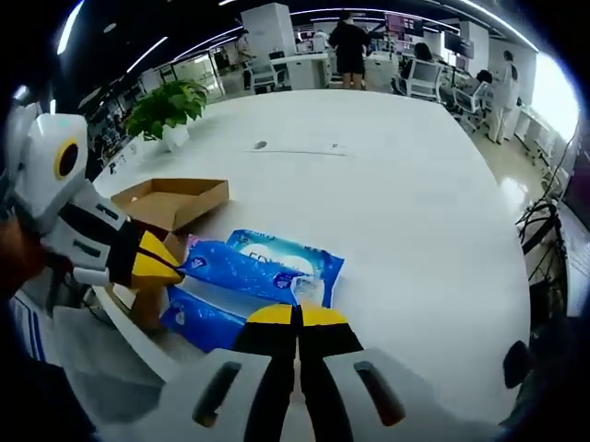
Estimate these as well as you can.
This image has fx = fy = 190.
Guess how far the blue wipes pack near 241,269 is from the lens. I need it in millimeters. Roughly is fine. Answer: 133
The open brown cardboard box near 171,201 closer than 800 millimetres to the lens? Answer: Yes
Is the spot at 252,119 farther from the camera than the large white table near 406,184? Answer: Yes
Estimate the camera's range to the potted plant near 166,109. I need it in millimeters. Roughly is fine. Answer: 520
Along the viewing direction, how far away is the spot at 398,294? I need it in millimeters. Roughly is fine. Answer: 226
how far behind the spot at 172,238, depth-wise, is the spot at 442,204? I need it in millimeters. Roughly is fine. Answer: 48
Depth estimate for the spot at 235,213, please. I need it in millimeters. Roughly is fine. Answer: 372
